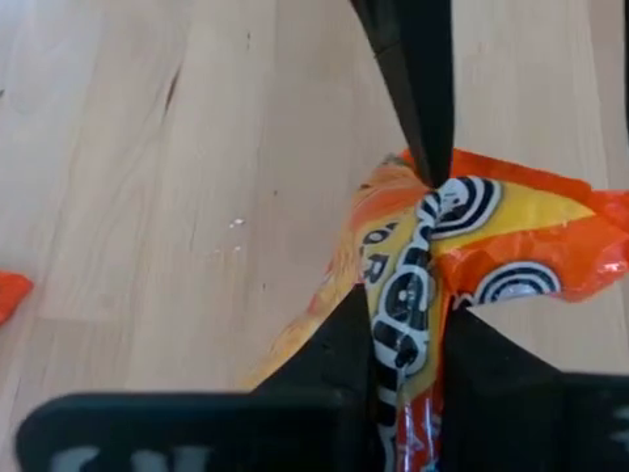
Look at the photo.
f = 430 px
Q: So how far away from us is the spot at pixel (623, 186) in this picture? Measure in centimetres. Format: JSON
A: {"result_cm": 21.2}
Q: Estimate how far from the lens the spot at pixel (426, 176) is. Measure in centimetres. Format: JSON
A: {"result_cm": 9.7}
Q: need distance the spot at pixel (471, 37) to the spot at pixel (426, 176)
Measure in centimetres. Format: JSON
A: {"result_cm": 18.0}
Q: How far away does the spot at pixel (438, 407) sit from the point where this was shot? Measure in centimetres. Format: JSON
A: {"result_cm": 7.3}
